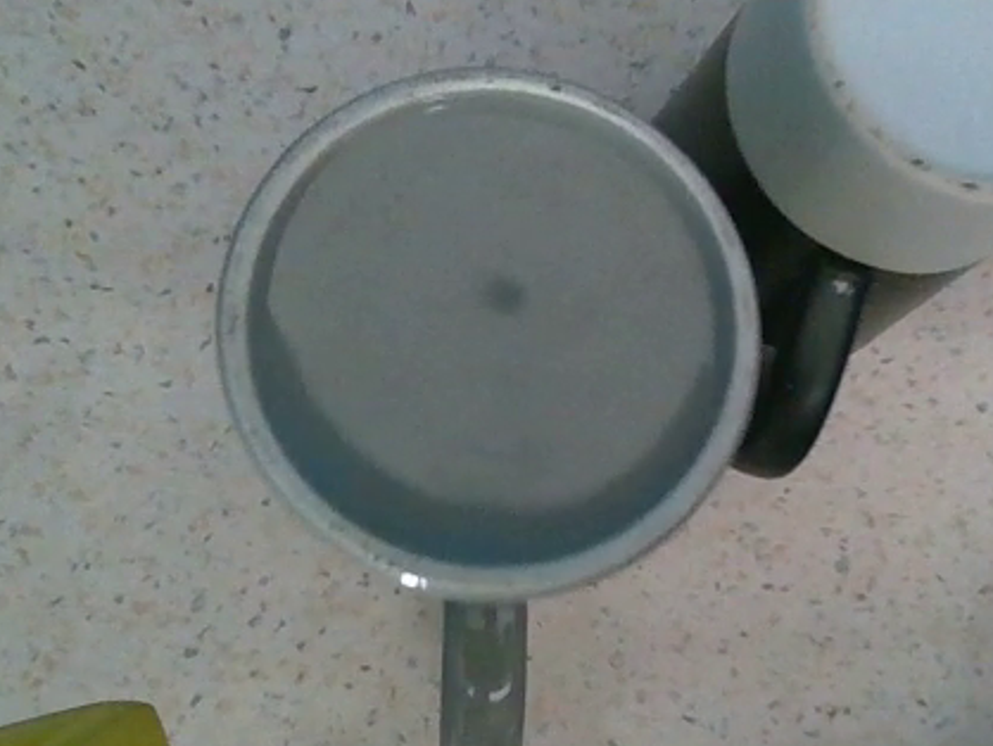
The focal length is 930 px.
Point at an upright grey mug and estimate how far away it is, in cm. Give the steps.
Location: (492, 326)
Edge pixels: (348, 102), (626, 564)
Apparent size = sqrt((626 - 348)^2 + (564 - 102)^2) = 539 px
Real size ≈ 7.5 cm
Depth = focal length * real size / apparent size = 930 * 7.5 / 539 = 12.9 cm
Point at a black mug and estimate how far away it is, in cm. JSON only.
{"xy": [934, 65], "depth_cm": 15.9}
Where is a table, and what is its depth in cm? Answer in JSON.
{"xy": [93, 89], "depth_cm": 23.2}
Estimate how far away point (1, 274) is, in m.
0.223
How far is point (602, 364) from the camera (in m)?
0.132
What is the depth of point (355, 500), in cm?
12.3
